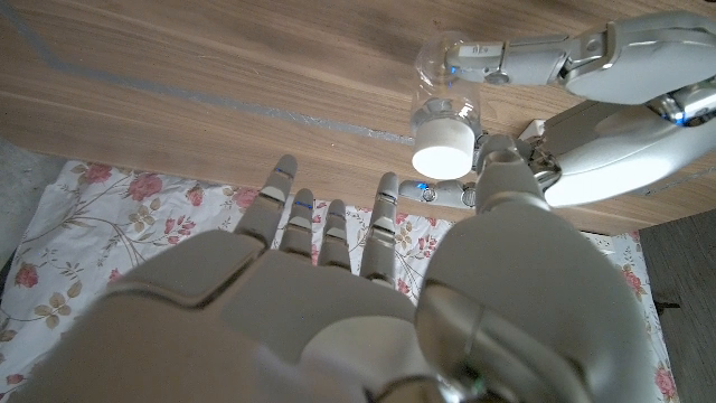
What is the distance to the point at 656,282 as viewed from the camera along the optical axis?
1.328 meters

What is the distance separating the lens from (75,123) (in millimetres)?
404

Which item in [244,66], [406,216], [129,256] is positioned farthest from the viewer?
[406,216]

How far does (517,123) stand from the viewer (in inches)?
14.45

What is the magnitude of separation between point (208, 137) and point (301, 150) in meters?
0.153

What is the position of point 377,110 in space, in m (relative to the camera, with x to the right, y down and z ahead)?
(0.022, -0.133, 0.356)

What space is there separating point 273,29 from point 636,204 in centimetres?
82.1

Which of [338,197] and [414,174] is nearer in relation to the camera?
[414,174]

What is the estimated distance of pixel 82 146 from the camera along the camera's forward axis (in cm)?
45.5

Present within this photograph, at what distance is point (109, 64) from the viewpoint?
0.308 meters

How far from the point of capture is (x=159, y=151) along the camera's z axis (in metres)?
0.462

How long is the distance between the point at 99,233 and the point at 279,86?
0.460 meters

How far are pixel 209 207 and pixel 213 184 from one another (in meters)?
0.050

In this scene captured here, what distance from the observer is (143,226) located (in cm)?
50.1

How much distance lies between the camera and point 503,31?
0.847ft

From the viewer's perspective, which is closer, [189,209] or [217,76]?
[217,76]

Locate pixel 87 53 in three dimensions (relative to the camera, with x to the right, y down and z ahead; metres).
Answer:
(-0.326, -0.173, 0.296)
